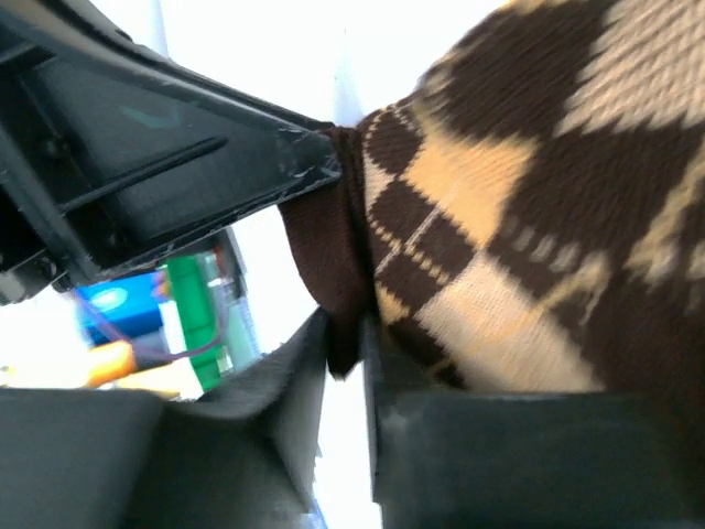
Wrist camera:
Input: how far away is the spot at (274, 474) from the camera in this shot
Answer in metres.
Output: I'd estimate 0.072 m.
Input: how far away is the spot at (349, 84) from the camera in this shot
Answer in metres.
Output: I'd estimate 0.144 m.
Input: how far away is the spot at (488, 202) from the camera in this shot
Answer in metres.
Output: I'd estimate 0.089 m.
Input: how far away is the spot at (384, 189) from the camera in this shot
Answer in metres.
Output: I'd estimate 0.119 m.
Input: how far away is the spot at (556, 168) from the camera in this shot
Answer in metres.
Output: I'd estimate 0.074 m.
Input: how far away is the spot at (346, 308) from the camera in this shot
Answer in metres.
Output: I'd estimate 0.139 m.
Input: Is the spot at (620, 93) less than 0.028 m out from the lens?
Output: No
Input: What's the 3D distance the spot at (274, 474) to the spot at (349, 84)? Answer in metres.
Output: About 0.119 m, straight-line.
